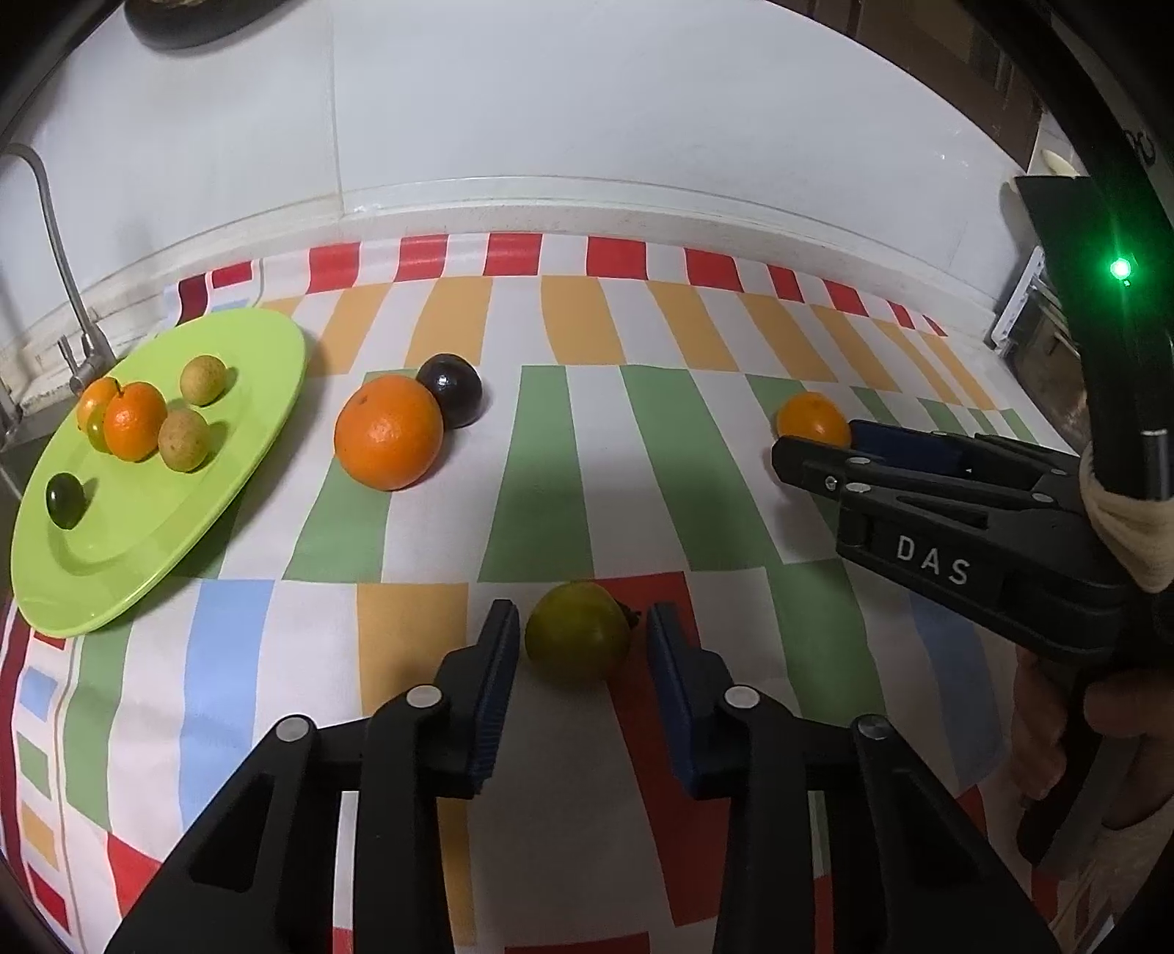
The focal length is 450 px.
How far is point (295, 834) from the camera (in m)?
0.042
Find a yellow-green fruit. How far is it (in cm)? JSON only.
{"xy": [578, 632], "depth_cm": 10.9}
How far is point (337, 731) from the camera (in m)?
0.069
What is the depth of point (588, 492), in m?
0.166
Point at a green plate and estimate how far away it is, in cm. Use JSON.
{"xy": [250, 412], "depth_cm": 16.1}
